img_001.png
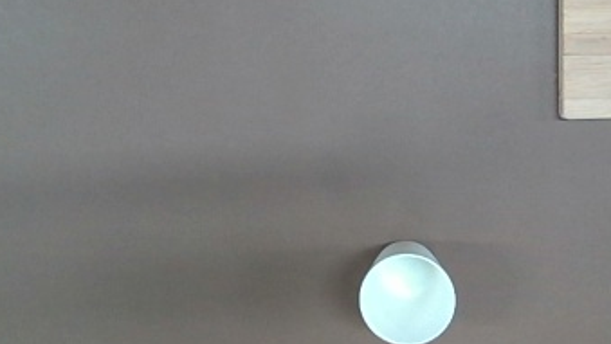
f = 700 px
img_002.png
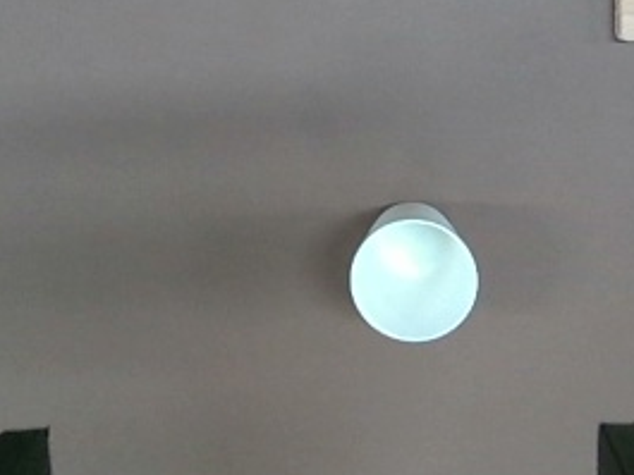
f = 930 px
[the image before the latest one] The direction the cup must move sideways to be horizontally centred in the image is left.
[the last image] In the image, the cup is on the right.
